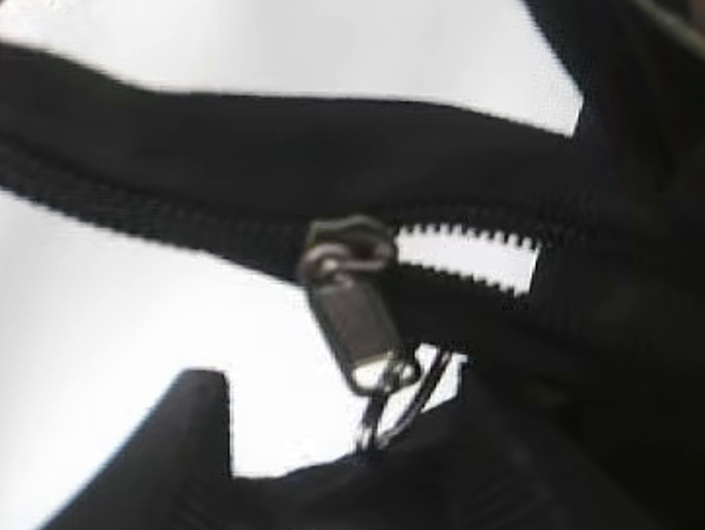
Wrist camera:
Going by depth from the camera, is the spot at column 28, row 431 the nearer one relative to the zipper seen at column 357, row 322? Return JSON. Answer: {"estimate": false}
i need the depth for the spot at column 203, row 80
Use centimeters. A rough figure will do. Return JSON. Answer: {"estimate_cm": 34}
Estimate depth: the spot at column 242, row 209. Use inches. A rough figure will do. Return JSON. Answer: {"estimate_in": 4}
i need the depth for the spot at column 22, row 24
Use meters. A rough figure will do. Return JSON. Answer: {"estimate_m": 0.37}
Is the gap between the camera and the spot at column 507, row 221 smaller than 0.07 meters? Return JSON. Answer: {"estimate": false}
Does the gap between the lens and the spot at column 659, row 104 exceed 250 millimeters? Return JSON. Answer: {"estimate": false}
